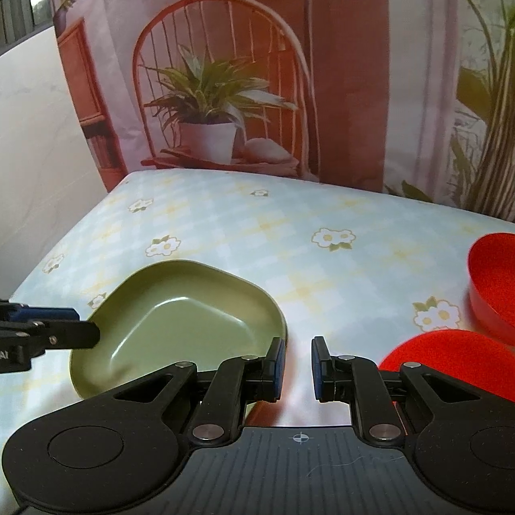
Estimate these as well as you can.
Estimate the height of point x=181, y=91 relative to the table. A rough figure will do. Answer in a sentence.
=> Point x=181, y=91 is 13 centimetres above the table.
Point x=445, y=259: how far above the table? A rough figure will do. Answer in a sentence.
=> Point x=445, y=259 is 0 centimetres above the table.
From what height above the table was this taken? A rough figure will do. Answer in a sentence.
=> The camera is 21 centimetres above the table.
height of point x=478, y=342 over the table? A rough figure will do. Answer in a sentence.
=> Point x=478, y=342 is 5 centimetres above the table.
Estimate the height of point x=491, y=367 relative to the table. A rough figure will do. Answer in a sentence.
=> Measured up from the table, point x=491, y=367 is at 4 centimetres.
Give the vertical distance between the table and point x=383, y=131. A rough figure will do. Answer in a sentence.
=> Measured up from the table, point x=383, y=131 is at 6 centimetres.
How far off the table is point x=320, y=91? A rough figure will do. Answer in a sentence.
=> Relative to the table, the height of point x=320, y=91 is 12 centimetres.
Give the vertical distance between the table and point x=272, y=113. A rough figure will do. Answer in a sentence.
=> Relative to the table, the height of point x=272, y=113 is 8 centimetres.
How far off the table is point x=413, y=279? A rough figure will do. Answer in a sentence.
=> Relative to the table, the height of point x=413, y=279 is 0 centimetres.
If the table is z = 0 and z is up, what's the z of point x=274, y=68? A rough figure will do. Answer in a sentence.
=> Point x=274, y=68 is 16 centimetres above the table.
